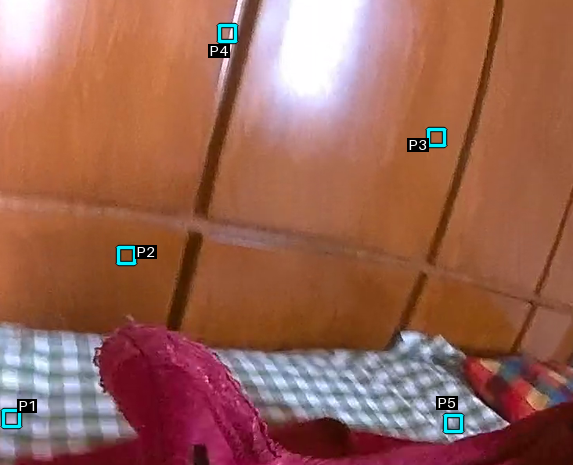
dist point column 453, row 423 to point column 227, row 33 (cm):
54.0
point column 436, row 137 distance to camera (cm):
68.2
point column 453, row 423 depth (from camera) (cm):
56.9
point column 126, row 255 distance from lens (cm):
53.3
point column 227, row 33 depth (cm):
50.3
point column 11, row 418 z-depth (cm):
31.6
